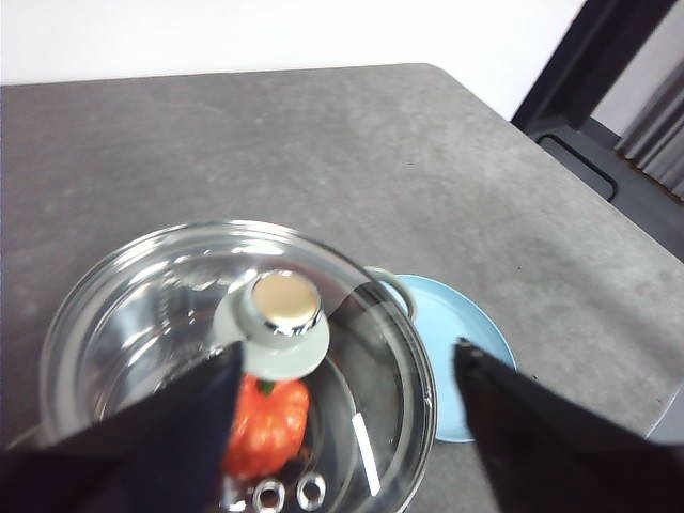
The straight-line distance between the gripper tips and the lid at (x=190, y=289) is 27.2 centimetres.
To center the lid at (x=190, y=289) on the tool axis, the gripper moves 12.3 centimetres to the left and 8.3 centimetres down.
